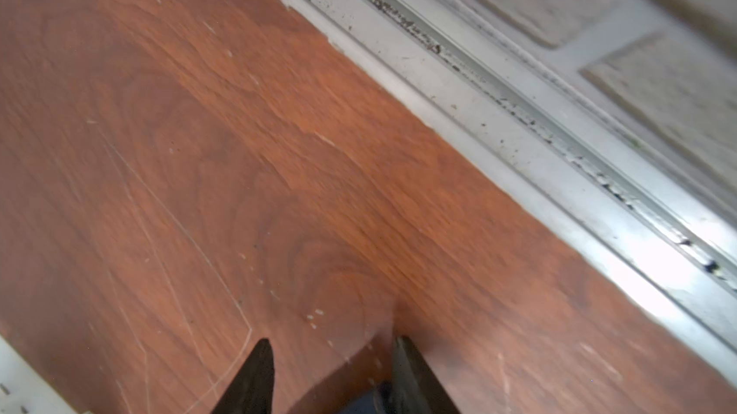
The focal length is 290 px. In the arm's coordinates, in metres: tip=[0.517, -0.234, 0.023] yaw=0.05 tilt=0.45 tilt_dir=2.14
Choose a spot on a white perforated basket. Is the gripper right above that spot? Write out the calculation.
White perforated basket: at (0, 412)
Where the gripper would land: (335, 341)
Error right in the image ≈ -0.119 m
Error up in the image ≈ -0.026 m
Image right, in the arm's axes = (cos(yaw), sin(yaw)) = (cos(0.05), sin(0.05)) = (0.999, 0.050)
Image up, in the arm's axes = (-sin(yaw), cos(yaw)) = (-0.050, 0.999)
Move = error right × image right + error up × image up = -0.119 × (0.999, 0.050) + (-0.026) × (-0.050, 0.999) = (-0.118, -0.032) m
Goal = tip + move = (0.517, -0.234) + (-0.118, -0.032) = (0.399, -0.266) m
Length of the move = √((-0.118)² + (-0.032)²) = 0.122 m
Lined up (within 0.02 m)? 0.122 ≥ 0.02, so no
